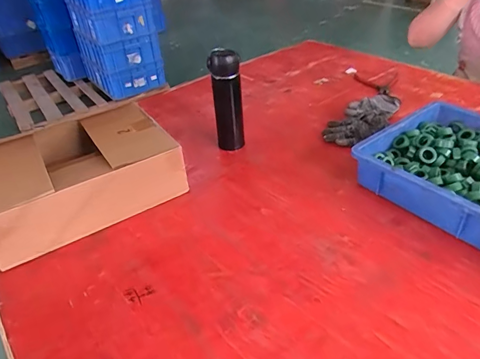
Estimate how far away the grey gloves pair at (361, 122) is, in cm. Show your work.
Opposite edges: (324, 139), (398, 97)
Physical span ≈ 20.5 cm
Span in pixels = √((398 - 324)² + (139 - 97)²) = 85 px
Focal length ≈ 380 px
Distance from the camera = focal length × physical span / span in pixels = 380 × 20.5 / 85 = 91.6 cm
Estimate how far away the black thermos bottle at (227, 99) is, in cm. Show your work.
Opposite edges: (222, 48), (228, 150)
Physical span ≈ 22.2 cm
Span in pixels = √((228 - 222)² + (150 - 48)²) = 102 px
Distance from the camera = focal length × physical span / span in pixels = 380 × 22.2 / 102 = 82.7 cm
